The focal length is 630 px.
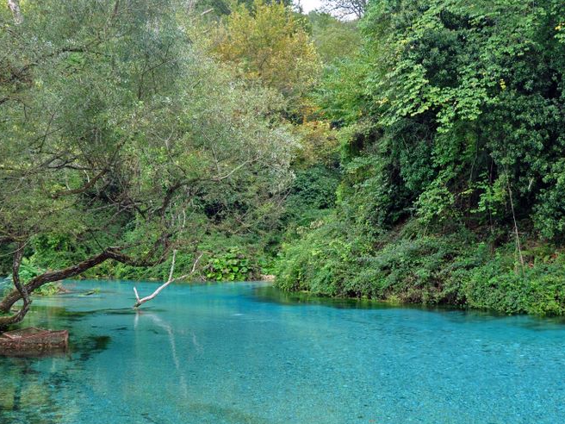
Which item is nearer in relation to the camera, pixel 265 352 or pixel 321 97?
pixel 265 352

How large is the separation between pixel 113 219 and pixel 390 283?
31.0 ft

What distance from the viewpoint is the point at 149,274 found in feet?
105

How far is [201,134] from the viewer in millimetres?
12658

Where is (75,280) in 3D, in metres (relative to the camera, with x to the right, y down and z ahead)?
(-10.58, 3.49, 31.69)

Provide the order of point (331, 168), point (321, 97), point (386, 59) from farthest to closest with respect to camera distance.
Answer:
point (331, 168), point (321, 97), point (386, 59)

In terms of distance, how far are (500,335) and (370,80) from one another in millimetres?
9221

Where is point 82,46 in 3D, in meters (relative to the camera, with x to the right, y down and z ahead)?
(-3.26, -2.70, 10.10)

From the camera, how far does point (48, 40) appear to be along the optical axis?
9.27 metres

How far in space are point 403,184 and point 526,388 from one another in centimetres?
1291

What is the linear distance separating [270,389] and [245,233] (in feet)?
28.2

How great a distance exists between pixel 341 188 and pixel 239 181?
37.1 ft

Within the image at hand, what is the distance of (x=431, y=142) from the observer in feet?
63.9

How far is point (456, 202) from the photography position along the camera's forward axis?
1912 cm

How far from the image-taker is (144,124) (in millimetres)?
11171

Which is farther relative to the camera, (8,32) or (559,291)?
(559,291)

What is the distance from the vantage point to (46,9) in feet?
32.2

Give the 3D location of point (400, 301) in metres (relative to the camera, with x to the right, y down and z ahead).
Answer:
(3.58, 2.70, 19.20)

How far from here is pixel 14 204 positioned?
11.1 meters

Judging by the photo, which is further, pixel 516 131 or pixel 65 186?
pixel 516 131

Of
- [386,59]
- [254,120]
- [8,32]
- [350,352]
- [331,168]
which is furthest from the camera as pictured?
[331,168]

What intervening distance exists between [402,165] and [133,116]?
11.1 m

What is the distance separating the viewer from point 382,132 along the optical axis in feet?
74.2
